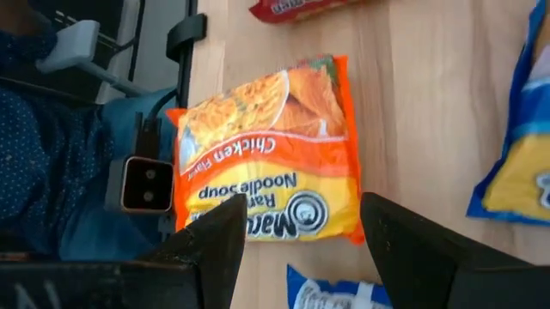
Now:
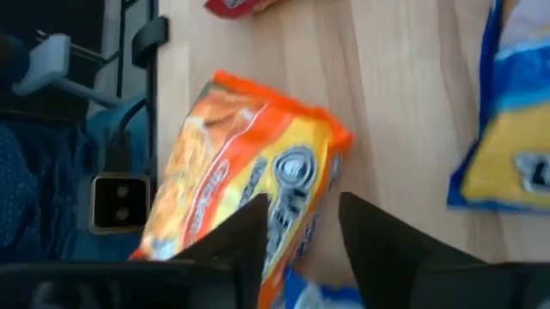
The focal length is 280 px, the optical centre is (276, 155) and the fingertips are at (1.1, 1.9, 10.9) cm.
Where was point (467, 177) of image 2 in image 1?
[489, 191]
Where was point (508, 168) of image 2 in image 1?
[528, 185]
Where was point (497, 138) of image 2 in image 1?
[520, 159]
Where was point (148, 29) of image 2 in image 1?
[186, 25]
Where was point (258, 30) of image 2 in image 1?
[296, 38]
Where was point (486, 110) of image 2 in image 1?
[513, 132]
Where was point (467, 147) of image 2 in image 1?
[492, 164]
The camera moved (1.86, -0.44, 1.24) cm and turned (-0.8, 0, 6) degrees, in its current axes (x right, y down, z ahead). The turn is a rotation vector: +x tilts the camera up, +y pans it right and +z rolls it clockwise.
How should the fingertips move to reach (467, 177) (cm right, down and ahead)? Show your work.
Match in image 1: (489, 191)
Lens distortion: small
Corrected for the turn = (489, 191) rotated by (0.8, 0, -6) degrees = (491, 165)
Shift in x = 491 - 467 = 24 px
Pixels from centre = 491 - 276 = 215 px
Depth = (focal length * move right - pixels from centre * move ahead) / shift = (280 * 1.86 - 215 * 1.24) / 24 = (520.8 - 266.6) / 24 = 254.2 / 24 = 10.6 cm
Right of the camera = (x - centre x) * depth / focal length = (467 - 276) * 10.6 / 280 = 7.2 cm
Down from the camera = (y - centre y) * depth / focal length = (177 - 155) * 10.6 / 280 = 0.8 cm
Offset = (right, down, depth) - fingertips = (7.2, 0.8, 10.6) - (1.1, 1.9, 10.9) = (6.1, -1.1, -0.3) cm
Between the fingers? no
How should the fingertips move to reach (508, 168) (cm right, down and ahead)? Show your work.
Match in image 1: (528, 185)
Lens distortion: small, but the shift is too small to rely on once the turn is undone
Depth by eye: about 9.0 cm
Right of the camera = (x - centre x) * depth / focal length = (508 - 276) * 9.0 / 280 = 7.5 cm
Down from the camera = (y - centre y) * depth / focal length = (168 - 155) * 9.0 / 280 = 0.4 cm
Offset = (right, down, depth) - fingertips = (7.5, 0.4, 9.0) - (1.1, 1.9, 10.9) = (6.4, -1.5, -1.9) cm
Between the fingers? no
